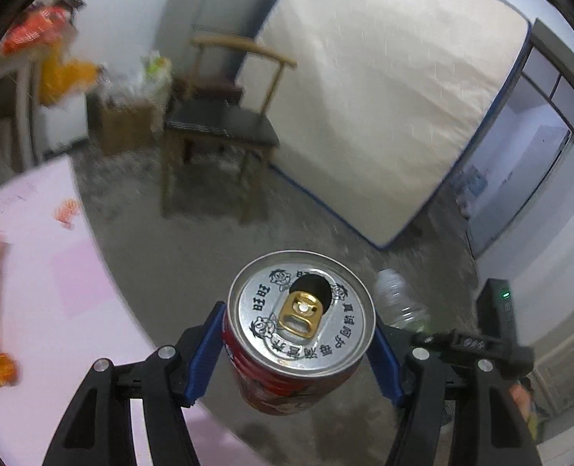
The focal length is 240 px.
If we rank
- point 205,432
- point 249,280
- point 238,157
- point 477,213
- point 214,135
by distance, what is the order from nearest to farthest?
point 249,280 < point 205,432 < point 214,135 < point 238,157 < point 477,213

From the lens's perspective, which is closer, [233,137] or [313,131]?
[233,137]

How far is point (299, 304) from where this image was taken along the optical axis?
0.091m

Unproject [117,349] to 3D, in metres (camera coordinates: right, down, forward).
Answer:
(-0.160, 0.105, 0.161)

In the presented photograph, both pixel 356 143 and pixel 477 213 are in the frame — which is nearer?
pixel 356 143

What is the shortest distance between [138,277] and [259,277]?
76.3 cm

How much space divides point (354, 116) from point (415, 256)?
0.992 metres

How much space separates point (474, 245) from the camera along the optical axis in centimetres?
217.8

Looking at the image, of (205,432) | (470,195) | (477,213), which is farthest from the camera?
(470,195)

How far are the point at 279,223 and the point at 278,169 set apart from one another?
48.8cm

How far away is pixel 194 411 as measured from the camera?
15.4cm

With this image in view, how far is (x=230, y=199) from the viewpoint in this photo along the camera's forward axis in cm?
112.5

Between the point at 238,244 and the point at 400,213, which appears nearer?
the point at 238,244

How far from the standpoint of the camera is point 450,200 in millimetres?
3324

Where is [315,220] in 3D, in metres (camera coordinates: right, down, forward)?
(0.154, -0.066, 1.273)

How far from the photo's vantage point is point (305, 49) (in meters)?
1.071

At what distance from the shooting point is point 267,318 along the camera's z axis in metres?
0.087

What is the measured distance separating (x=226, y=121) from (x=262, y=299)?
2.715 feet

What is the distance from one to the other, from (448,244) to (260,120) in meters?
2.014

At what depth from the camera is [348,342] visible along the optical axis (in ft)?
0.269

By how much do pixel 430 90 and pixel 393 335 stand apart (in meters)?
1.238

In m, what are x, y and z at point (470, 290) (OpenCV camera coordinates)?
(1.525, 0.452, 1.511)

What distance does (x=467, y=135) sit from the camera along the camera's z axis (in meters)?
0.820
